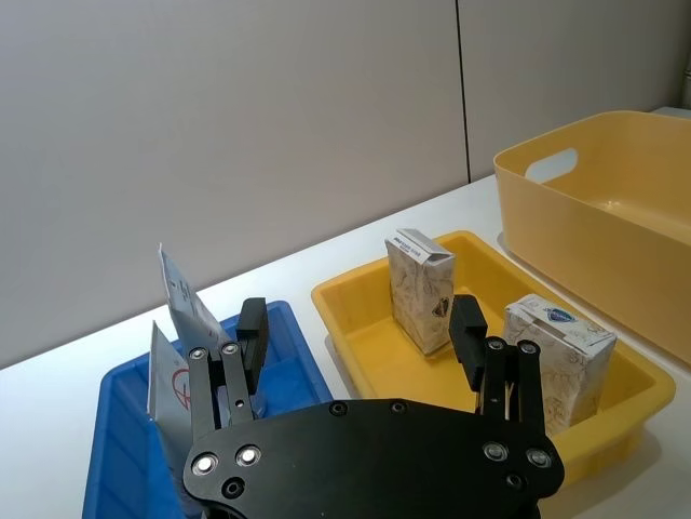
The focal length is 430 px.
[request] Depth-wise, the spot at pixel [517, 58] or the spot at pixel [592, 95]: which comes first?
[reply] It looks like the spot at pixel [517, 58] is nearer.
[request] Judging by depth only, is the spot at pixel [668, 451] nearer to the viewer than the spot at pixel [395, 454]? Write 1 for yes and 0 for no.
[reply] 0
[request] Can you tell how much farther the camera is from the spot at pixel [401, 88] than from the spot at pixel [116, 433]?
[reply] About 22.1 cm further away.
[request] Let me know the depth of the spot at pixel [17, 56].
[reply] Estimated at 39.1 cm.
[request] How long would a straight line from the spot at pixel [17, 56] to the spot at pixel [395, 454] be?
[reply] Looks like 48.6 cm.
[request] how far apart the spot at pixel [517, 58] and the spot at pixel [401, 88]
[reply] Looks like 22.0 cm.
